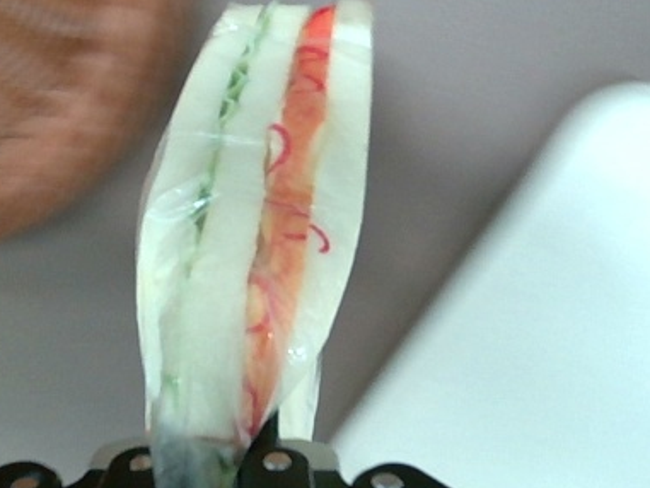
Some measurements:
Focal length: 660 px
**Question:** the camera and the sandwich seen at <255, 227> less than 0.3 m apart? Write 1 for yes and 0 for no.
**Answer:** 1

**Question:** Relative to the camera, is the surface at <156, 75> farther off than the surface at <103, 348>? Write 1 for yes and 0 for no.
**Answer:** 0

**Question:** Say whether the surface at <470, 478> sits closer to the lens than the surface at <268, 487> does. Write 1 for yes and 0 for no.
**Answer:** 0

